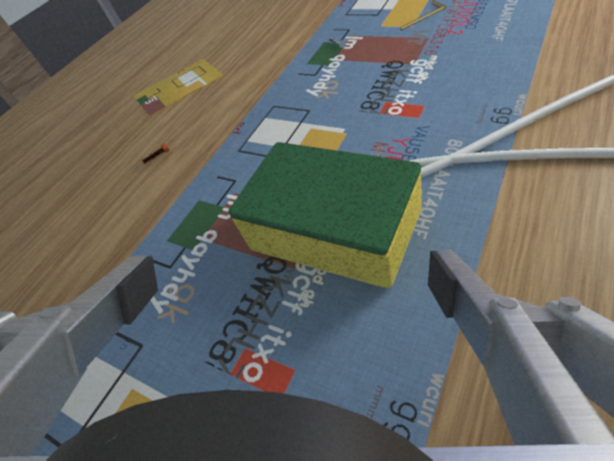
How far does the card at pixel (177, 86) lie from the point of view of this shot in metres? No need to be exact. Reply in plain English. It's roughly 0.42 m from the lens.
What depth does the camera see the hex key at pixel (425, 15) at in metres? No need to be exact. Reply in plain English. Somewhere near 0.39 m.
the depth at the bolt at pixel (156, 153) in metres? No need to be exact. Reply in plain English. I'd estimate 0.35 m.
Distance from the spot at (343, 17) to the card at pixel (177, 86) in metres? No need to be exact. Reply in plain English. roughly 0.19 m
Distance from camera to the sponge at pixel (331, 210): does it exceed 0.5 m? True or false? False.
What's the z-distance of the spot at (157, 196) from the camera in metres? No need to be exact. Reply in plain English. Maybe 0.32 m.
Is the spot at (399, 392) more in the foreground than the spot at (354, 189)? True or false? True.
